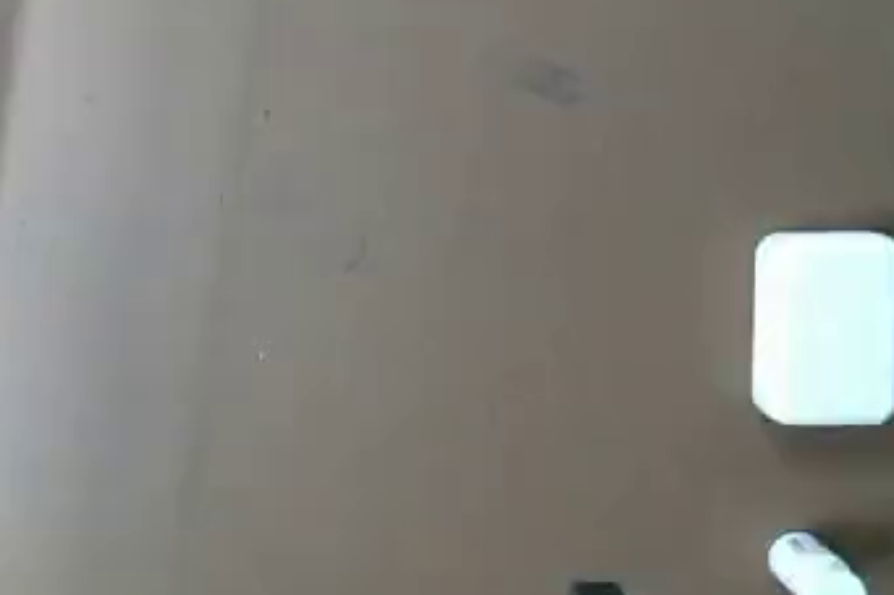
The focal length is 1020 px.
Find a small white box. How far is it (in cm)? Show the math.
Position in the image: (827, 287)
Edge pixels: (829, 231), (829, 423)
Size in the image = 423 - 231 = 192 px
Real size ≈ 10.6 cm
Depth = focal length × real size / size in the image = 1020 × 10.6 / 192 = 56.3 cm
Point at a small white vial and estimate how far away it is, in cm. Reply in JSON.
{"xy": [811, 570], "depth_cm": 57.0}
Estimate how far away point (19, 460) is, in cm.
60.0
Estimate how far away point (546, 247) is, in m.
0.589
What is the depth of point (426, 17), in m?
0.578
